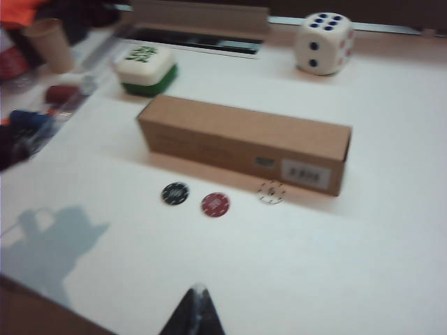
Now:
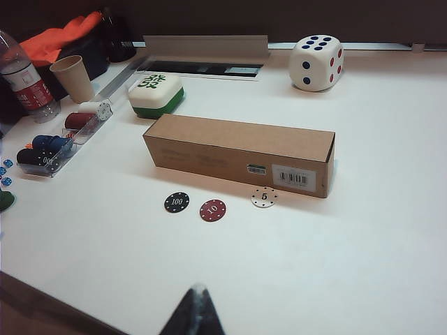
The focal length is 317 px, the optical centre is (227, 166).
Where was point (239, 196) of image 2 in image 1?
[244, 190]
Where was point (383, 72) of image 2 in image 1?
[391, 57]
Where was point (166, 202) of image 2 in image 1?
[163, 193]
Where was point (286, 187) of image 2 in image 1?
[295, 182]
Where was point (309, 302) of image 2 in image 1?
[323, 311]
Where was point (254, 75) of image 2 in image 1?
[254, 52]
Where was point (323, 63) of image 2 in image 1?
[333, 46]
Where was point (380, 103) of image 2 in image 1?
[390, 92]
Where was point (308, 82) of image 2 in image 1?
[314, 65]
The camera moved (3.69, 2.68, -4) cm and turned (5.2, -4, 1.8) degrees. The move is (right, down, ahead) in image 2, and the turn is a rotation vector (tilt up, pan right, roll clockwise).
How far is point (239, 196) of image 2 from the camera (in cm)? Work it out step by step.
Match in image 1: (244, 190)
Lens distortion: small
Corrected for the turn = (244, 190) rotated by (-5.2, 4, -1.8) degrees = (268, 219)
Shift in x = 268 - 239 = 29 px
Pixels from centre = 268 - 227 = 41 px
Depth = (focal length * move right - pixels from centre * move ahead) / shift = (317 * 3.69 - 41 * (-4)) / 29 = (1169.73 - (-164)) / 29 = 1333.73 / 29 = 46.0 cm
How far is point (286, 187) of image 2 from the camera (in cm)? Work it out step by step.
Match in image 1: (295, 182)
Lens distortion: small
Corrected for the turn = (295, 182) rotated by (-5.2, 4, -1.8) degrees = (320, 209)
Shift in x = 320 - 286 = 34 px
Pixels from centre = 320 - 227 = 93 px
Depth = (focal length * move right - pixels from centre * move ahead) / shift = (317 * 3.69 - 93 * (-4)) / 34 = (1169.73 - (-372)) / 34 = 1541.73 / 34 = 45.3 cm
